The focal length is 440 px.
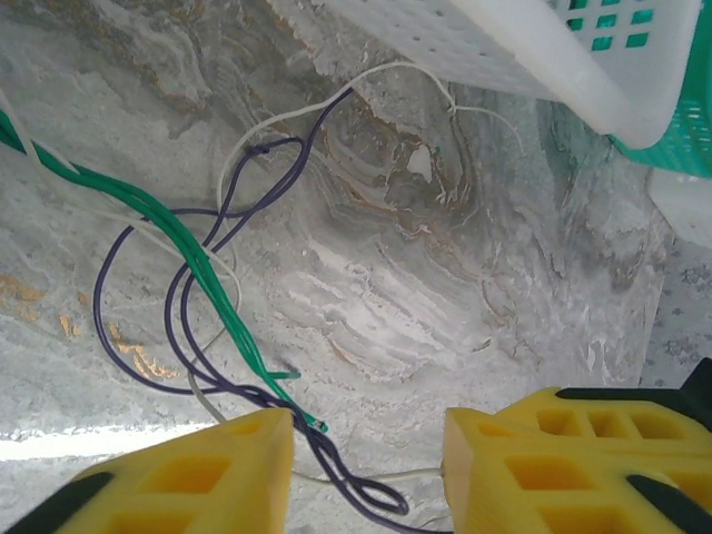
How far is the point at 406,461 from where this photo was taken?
0.911ft

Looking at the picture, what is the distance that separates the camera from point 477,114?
27.0cm

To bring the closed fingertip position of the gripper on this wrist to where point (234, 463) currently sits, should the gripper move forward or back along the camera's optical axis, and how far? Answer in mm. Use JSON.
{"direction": "back", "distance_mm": 25}

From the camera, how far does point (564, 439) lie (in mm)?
74

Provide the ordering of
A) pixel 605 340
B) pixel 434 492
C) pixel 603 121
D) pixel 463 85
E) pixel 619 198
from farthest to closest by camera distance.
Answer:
pixel 605 340, pixel 619 198, pixel 434 492, pixel 463 85, pixel 603 121

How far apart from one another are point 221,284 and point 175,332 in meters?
0.025

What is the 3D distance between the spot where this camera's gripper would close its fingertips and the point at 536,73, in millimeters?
99

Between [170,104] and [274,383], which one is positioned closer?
[170,104]

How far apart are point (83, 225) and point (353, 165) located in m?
0.116

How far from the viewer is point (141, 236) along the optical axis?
0.151 meters

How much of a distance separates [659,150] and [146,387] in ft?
1.403

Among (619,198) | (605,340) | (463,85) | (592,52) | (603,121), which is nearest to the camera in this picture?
(603,121)

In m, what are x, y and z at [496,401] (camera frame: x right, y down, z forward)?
(0.108, 0.107, 0.348)

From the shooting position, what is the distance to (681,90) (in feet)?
0.846

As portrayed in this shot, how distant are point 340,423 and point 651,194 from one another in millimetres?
480

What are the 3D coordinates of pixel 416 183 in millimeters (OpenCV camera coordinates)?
(31, -47, 242)

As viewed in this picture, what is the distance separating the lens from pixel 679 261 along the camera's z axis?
2.267ft

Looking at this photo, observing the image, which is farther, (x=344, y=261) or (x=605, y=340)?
(x=605, y=340)

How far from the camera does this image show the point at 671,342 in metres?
0.677

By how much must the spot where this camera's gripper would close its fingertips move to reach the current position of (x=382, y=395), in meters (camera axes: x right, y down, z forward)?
(0.011, 0.038, 0.158)

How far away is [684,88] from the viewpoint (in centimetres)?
25.5

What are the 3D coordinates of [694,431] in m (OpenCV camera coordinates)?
(0.082, 0.040, 0.107)

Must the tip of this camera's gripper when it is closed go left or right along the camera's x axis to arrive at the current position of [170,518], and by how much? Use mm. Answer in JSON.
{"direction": "left", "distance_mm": 27}

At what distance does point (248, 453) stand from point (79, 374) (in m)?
0.107

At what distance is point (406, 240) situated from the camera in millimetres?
244

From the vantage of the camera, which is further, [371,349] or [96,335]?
[371,349]

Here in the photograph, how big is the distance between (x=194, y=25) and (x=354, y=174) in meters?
0.091
